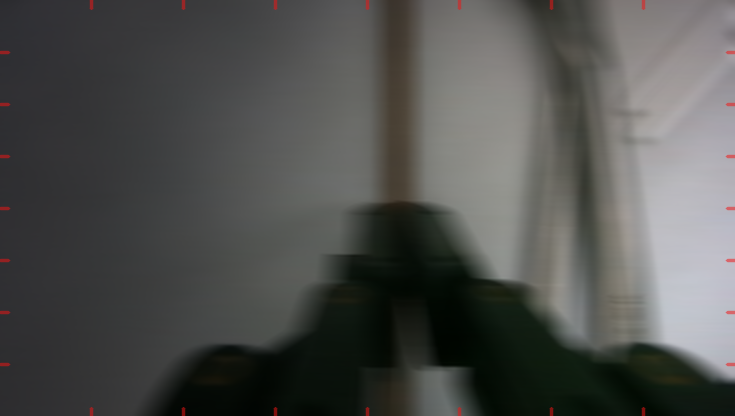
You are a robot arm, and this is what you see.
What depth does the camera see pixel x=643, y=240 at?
12.0 centimeters
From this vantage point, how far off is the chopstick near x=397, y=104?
10.9 centimeters
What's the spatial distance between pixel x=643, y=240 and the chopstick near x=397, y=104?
9.0 centimeters
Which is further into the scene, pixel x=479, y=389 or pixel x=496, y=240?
pixel x=496, y=240
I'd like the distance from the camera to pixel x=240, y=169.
10.7 centimeters
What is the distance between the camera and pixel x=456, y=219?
11.4 centimeters
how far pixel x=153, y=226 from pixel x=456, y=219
8.7 centimeters
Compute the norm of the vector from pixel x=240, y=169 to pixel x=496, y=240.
7.9 centimeters
